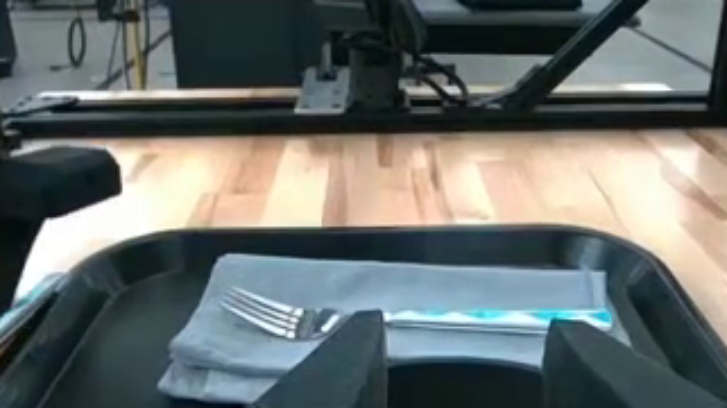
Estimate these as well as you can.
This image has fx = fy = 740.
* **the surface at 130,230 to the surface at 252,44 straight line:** 232.7 centimeters
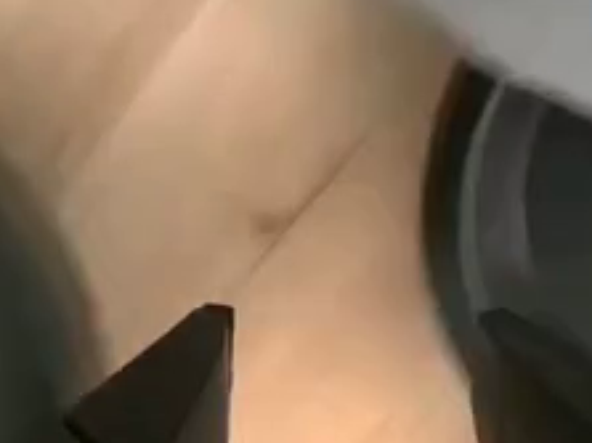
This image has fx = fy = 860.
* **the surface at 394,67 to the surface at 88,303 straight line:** 9.3 centimeters
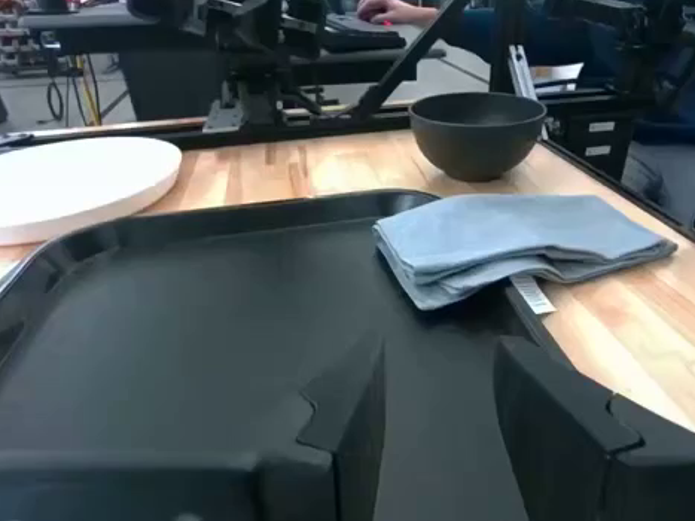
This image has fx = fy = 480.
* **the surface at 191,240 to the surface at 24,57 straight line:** 514.1 centimeters
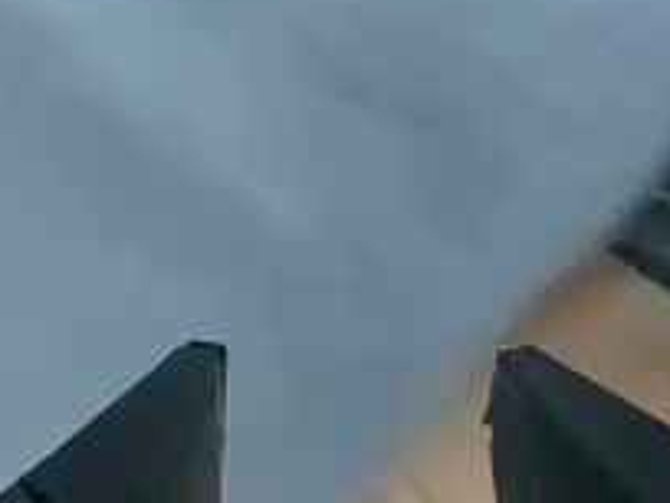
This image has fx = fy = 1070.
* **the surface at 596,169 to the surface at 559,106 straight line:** 0.8 centimeters
